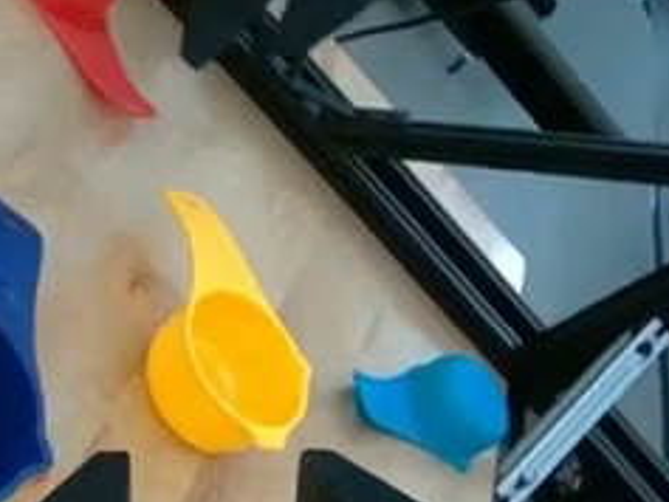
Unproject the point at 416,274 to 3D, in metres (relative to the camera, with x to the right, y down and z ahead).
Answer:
(0.053, 0.018, 0.656)

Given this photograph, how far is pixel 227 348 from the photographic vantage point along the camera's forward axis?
41.1 cm

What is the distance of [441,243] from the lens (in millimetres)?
678

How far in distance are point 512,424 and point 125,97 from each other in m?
0.344

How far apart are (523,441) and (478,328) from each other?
0.092 m

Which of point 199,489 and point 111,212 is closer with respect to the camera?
point 199,489

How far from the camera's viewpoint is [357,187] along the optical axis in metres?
0.635

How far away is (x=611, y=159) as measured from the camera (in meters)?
0.594

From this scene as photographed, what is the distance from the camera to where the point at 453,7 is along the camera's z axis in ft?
3.193

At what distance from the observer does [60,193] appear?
42.3cm

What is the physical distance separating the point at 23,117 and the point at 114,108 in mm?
68

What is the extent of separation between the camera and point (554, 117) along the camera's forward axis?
1.001 m

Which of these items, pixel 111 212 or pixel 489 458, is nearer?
pixel 111 212

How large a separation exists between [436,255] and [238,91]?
0.581 feet

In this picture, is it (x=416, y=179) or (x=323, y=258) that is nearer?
(x=323, y=258)

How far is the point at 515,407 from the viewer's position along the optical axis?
666 millimetres

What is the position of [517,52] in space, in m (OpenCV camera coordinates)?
(0.171, -0.192, 0.980)

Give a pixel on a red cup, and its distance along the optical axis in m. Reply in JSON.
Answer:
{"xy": [74, 4], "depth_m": 0.494}
